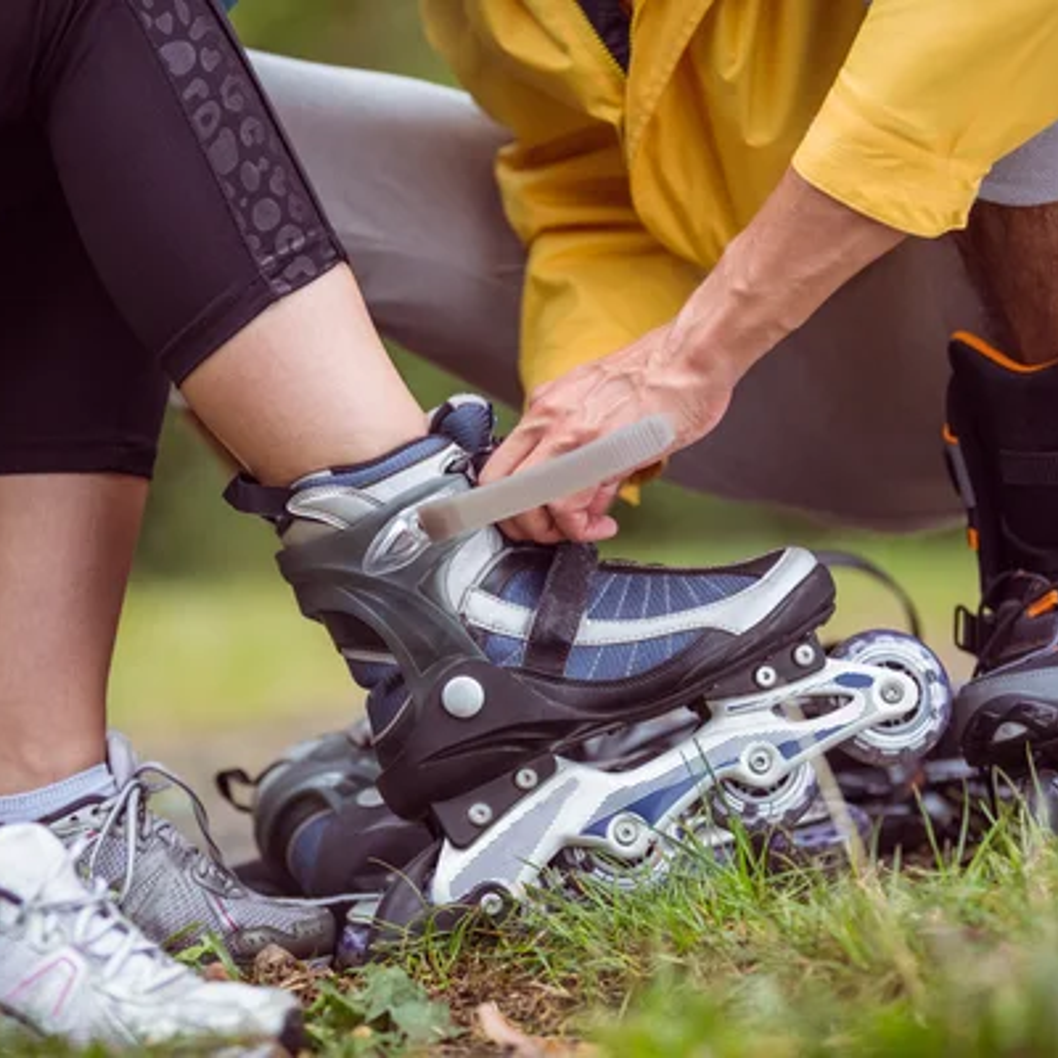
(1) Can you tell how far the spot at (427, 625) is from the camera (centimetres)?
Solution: Roughly 140.1 centimetres.
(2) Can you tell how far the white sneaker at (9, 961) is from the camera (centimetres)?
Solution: Roughly 125.3 centimetres.
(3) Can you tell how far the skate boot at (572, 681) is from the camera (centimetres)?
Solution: Roughly 141.2 centimetres.
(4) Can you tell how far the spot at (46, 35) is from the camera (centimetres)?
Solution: Roughly 135.7 centimetres.
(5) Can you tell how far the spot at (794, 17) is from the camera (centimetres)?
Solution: Roughly 153.7 centimetres.
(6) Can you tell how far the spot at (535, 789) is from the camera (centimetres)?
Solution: Roughly 142.5 centimetres.
